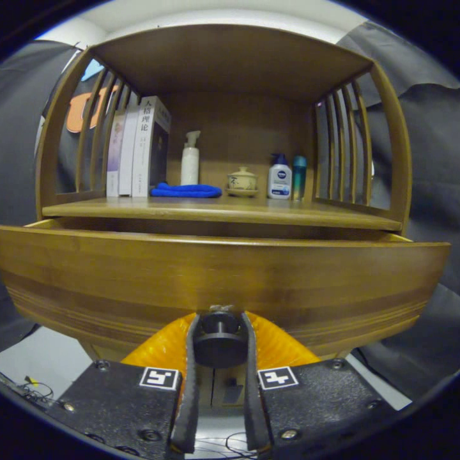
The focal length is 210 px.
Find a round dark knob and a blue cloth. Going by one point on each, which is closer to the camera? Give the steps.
Round dark knob: pixel (219, 340), depth ≈ 10.2 cm
Blue cloth: pixel (185, 190), depth ≈ 40.6 cm
Depths: 10.2 < 40.6
Closer: round dark knob
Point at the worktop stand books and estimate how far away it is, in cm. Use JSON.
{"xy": [137, 150], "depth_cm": 37.1}
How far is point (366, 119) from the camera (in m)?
0.259
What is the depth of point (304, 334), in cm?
15.2
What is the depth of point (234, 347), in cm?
10.2
